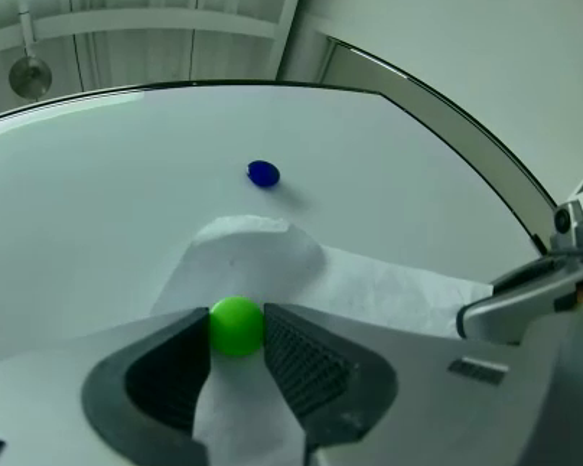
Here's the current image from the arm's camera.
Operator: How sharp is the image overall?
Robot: Slightly soft and blurry
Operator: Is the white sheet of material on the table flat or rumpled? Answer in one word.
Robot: Rumpled
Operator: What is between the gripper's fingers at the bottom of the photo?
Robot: A round, bright green object
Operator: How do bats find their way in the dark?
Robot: Many bats make high-pitched calls and listen for the echoes that bounce back.
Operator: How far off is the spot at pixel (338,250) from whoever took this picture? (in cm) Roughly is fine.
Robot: Around 17 centimeters.
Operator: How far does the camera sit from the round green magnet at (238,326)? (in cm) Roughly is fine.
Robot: Somewhere near 11 centimeters.
